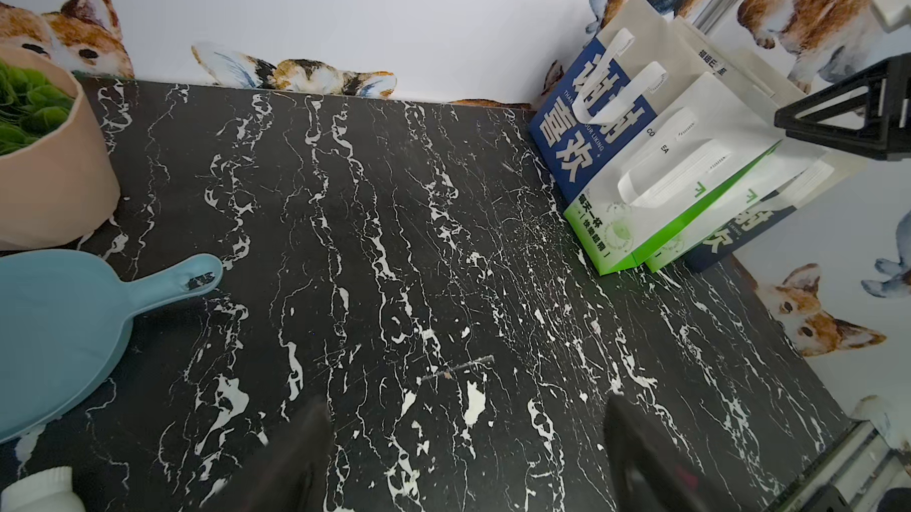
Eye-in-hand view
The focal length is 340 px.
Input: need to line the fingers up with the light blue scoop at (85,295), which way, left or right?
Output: left
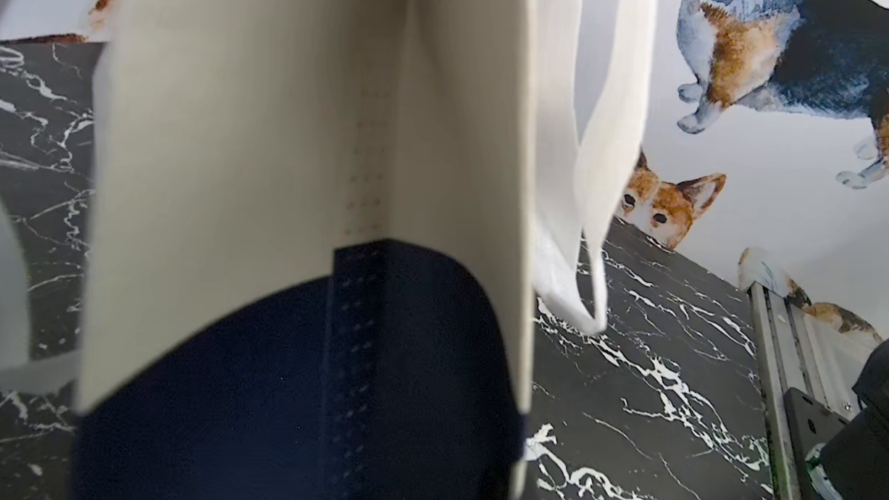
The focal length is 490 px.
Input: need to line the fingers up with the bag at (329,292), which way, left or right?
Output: left
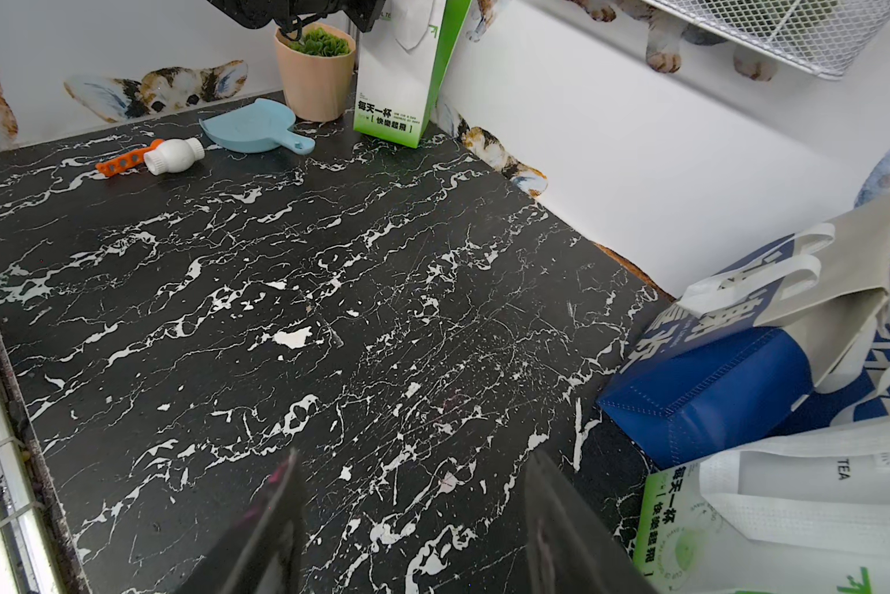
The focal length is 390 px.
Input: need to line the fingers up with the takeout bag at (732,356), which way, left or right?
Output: right
